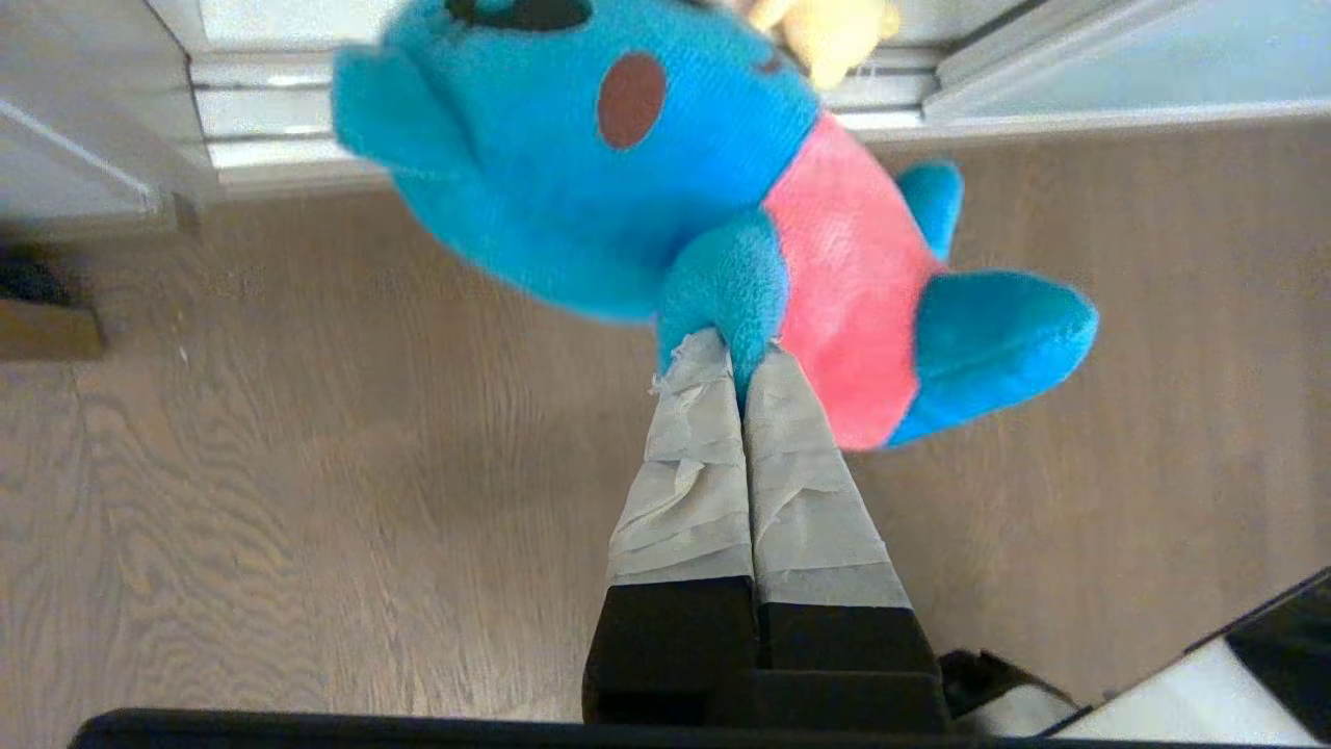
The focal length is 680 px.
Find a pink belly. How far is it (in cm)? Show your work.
Location: (861, 266)
Edges: (786, 173), (913, 397)
Span in pixels = √((913 - 786)² + (397 - 173)²) = 257 px
Real span ≈ 5.9 cm
Depth = focal length × real span / span in pixels = 680 × 5.9 / 257 = 15.6 cm
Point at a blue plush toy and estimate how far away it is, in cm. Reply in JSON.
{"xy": [662, 209], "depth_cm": 14.9}
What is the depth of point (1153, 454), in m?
1.05
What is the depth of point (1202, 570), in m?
1.09
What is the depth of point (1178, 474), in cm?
106.9
